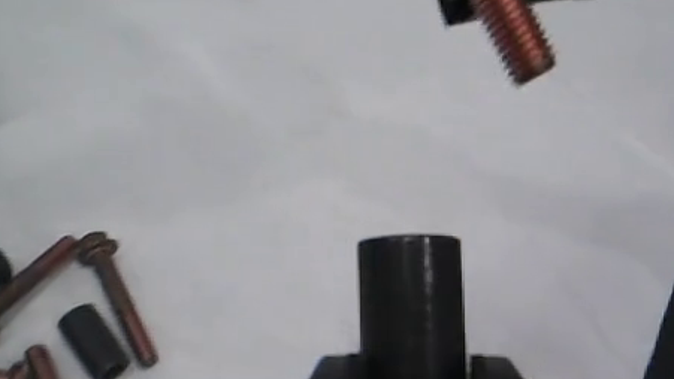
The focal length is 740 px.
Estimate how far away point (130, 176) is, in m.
0.431
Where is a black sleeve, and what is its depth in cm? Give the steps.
Pixel: (410, 315)
Opposite edges: (360, 344), (463, 342)
Size in the image = √((463 − 360)² + (344 − 342)²) = 103 px
Real size ≈ 1.7 cm
Depth = focal length × real size ÷ size in the image = 740 × 1.7 ÷ 103 = 12.2 cm
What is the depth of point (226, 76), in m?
0.531
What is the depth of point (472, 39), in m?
0.760
